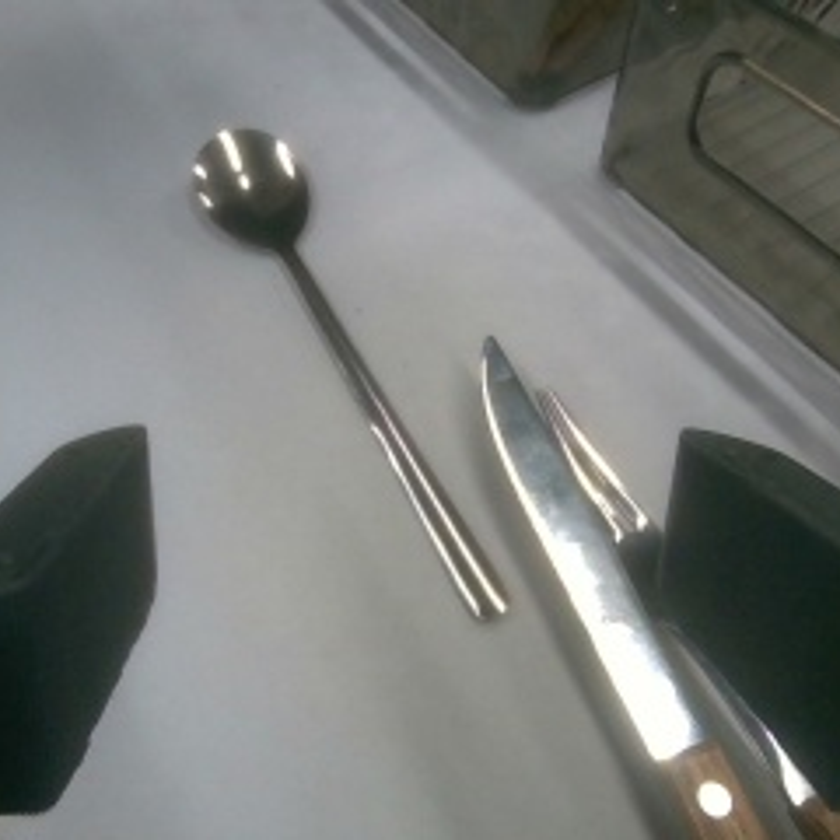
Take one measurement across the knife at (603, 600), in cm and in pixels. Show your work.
Physical span ≈ 1.5 cm
Endpoints: (574, 615), (633, 585)
Span in pixels = sqrt((633 - 574)^2 + (615 - 585)^2) = 66 px
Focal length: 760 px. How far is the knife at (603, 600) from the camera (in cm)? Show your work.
Depth = focal length * physical span / span in pixels = 760 * 1.5 / 66 = 17.3 cm
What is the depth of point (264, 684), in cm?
17.9
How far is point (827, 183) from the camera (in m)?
0.237
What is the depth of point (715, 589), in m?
0.090
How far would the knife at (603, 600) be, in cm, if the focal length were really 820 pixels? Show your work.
Depth = focal length * physical span / span in pixels = 820 * 1.5 / 66 = 18.6 cm
